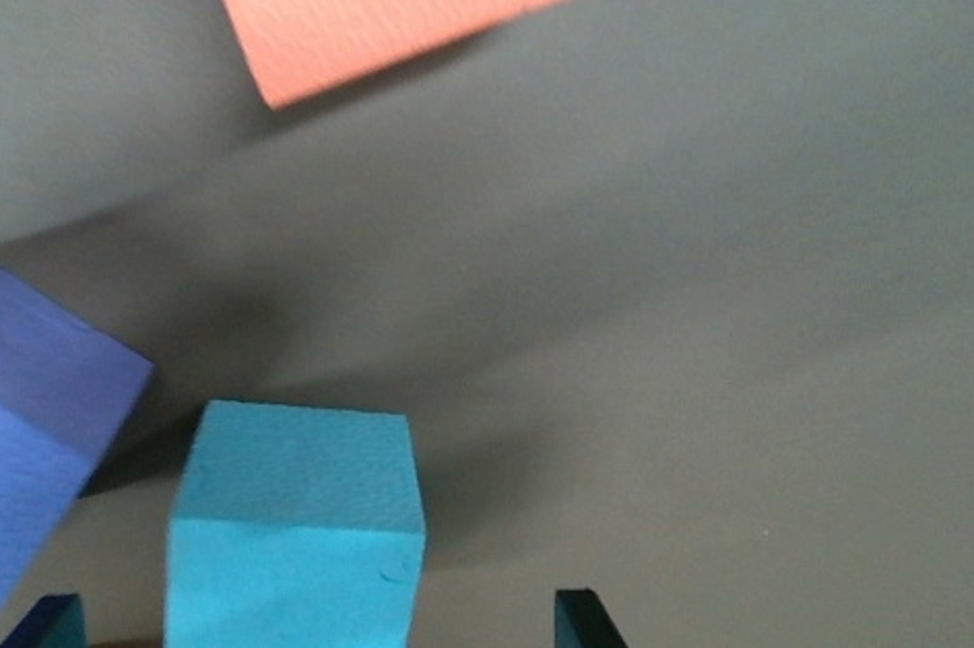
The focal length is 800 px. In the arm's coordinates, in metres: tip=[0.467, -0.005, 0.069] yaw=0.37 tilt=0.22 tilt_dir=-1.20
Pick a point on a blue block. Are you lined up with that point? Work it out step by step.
Blue block: pixel (298, 516)
Going straight down, the gripper lands at: (325, 548)
Offset right in the picture ≈ -0.006 m
Offset up in the picture ≈ 0.006 m
Picture right, in the arm's axes = (cos(yaw), sin(yaw)) = (cos(0.37), sin(0.37)) = (0.932, 0.362)
Picture up, in the arm's axes = (-sin(yaw), cos(yaw)) = (-0.362, 0.932)
Move = offset right · picture right + offset up · picture up = -0.006 · (0.932, 0.362) + 0.006 · (-0.362, 0.932) = (-0.008, 0.003) m
Goal = tip + move = (0.467, -0.005) + (-0.008, 0.003) = (0.459, -0.002) m
Distance to move = √((-0.008)² + 0.003²) = 0.009 m
Lined up (within 0.02 m)? 0.009 < 0.02, so yes
